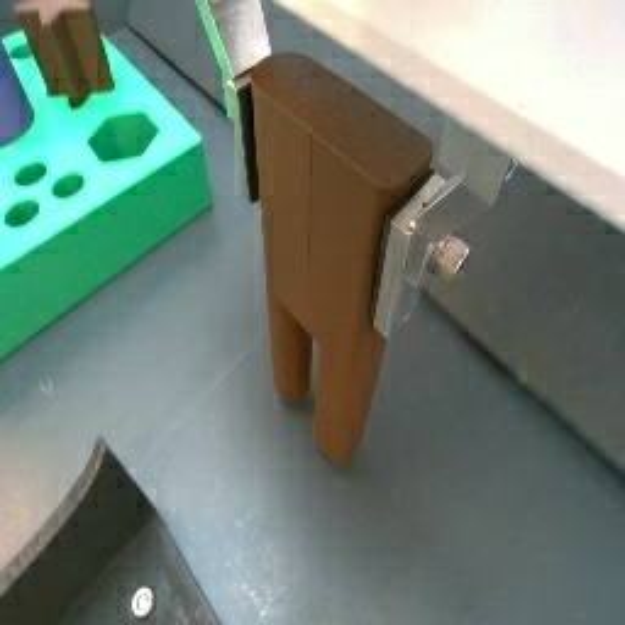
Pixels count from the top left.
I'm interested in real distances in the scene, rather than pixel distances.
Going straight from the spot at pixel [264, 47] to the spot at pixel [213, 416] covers 168mm.
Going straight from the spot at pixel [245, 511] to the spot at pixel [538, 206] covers 229mm.
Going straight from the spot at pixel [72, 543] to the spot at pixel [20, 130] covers 247mm.
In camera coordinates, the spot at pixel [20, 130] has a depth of 288mm.
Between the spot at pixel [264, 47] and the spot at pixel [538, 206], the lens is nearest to the spot at pixel [264, 47].
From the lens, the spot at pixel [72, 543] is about 164mm away.
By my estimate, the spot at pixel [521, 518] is 217mm from the camera.
